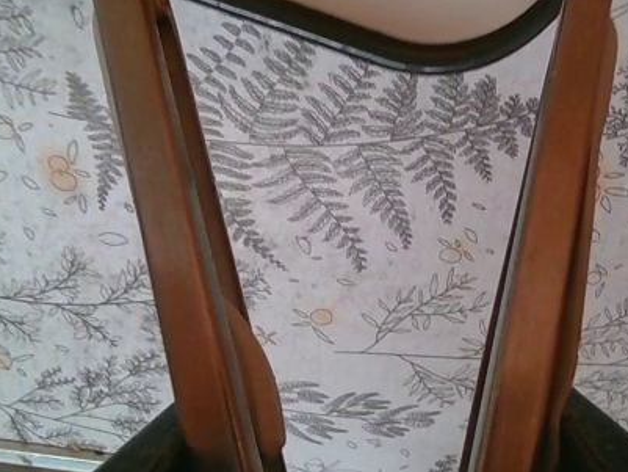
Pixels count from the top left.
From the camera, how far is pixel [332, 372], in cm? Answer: About 25.5cm.
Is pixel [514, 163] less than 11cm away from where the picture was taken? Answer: No.
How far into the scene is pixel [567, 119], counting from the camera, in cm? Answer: About 7.9cm.
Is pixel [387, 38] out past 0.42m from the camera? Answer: No.
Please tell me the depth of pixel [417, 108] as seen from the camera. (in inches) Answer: About 7.6in.
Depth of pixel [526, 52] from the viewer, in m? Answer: About 0.181m.
